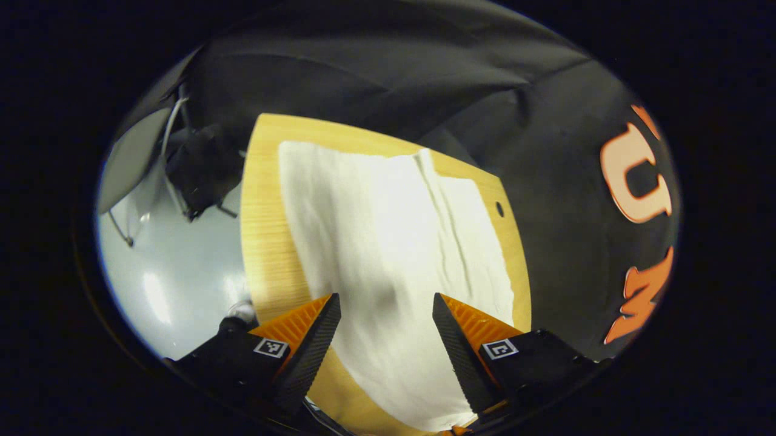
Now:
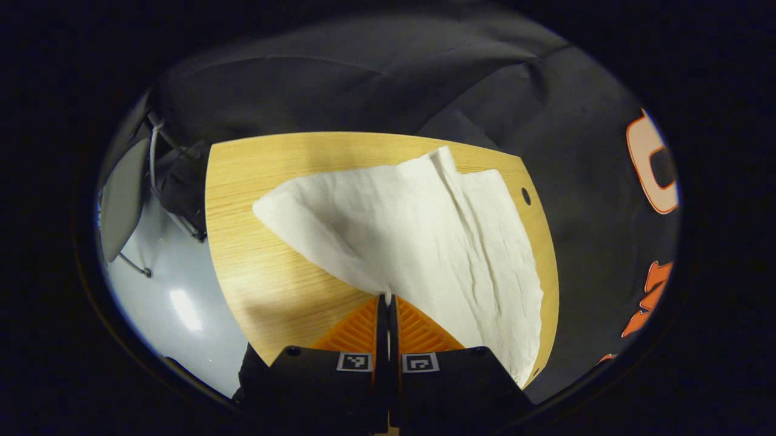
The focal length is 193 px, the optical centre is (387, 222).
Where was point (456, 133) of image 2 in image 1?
[444, 152]
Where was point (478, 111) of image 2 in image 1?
[466, 133]
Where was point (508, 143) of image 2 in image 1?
[489, 165]
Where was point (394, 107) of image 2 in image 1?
[392, 122]
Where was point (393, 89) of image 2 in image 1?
[394, 105]
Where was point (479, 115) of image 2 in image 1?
[467, 136]
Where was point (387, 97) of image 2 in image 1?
[387, 111]
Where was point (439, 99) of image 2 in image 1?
[433, 118]
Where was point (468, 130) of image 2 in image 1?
[455, 150]
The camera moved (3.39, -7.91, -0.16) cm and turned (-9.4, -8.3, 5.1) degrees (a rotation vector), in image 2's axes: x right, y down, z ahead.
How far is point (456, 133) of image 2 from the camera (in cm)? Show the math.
Match in image 1: (444, 152)
Lens distortion: too large to triangulate
Depth ≈ 60.2 cm
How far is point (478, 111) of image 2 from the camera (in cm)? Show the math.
Match in image 1: (466, 133)
Lens distortion: too large to triangulate
Depth ≈ 49.1 cm
